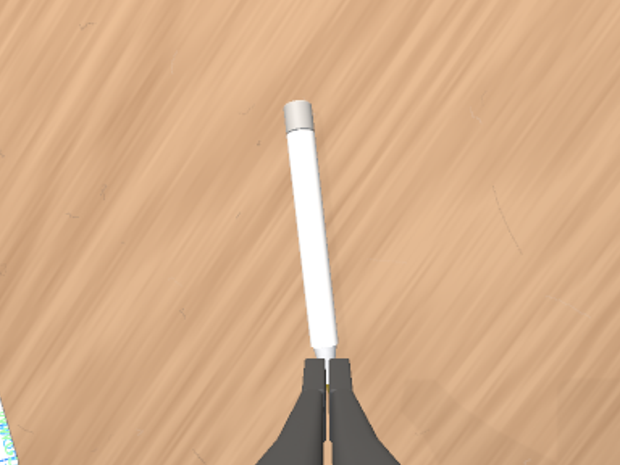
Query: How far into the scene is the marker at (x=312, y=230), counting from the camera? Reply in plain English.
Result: The depth of the marker at (x=312, y=230) is 216 mm.
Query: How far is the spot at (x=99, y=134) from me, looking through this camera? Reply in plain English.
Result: Measured from the camera, the spot at (x=99, y=134) is 244 mm away.
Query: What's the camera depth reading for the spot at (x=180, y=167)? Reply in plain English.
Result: The z-distance from the camera to the spot at (x=180, y=167) is 239 mm.
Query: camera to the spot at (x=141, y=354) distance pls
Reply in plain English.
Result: The estimated depth of the spot at (x=141, y=354) from the camera is 232 mm.
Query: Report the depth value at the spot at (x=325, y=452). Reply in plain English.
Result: The spot at (x=325, y=452) sits 219 mm from the camera.
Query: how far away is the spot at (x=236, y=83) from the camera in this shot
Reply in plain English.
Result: The spot at (x=236, y=83) lies at roughly 241 mm from the camera.
